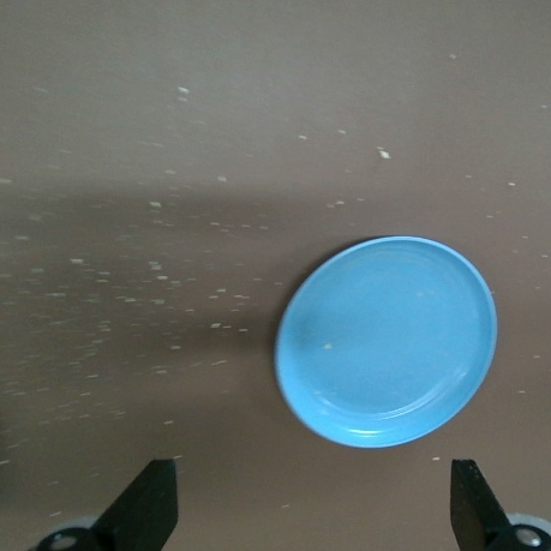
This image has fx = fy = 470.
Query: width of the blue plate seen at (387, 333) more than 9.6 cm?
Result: Yes
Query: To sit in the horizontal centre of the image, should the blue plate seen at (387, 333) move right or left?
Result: Left
